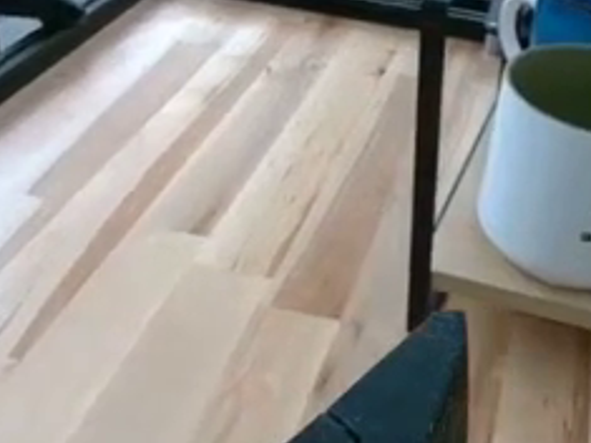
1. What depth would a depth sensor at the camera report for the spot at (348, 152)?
56.4cm
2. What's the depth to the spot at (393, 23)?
73.3cm
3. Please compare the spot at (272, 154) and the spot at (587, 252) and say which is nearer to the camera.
The spot at (587, 252)
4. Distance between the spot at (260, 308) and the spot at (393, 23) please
38.3cm
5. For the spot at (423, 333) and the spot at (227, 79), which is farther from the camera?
The spot at (227, 79)
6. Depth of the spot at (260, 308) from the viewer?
44.0cm
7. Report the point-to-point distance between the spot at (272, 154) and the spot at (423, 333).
46.8cm
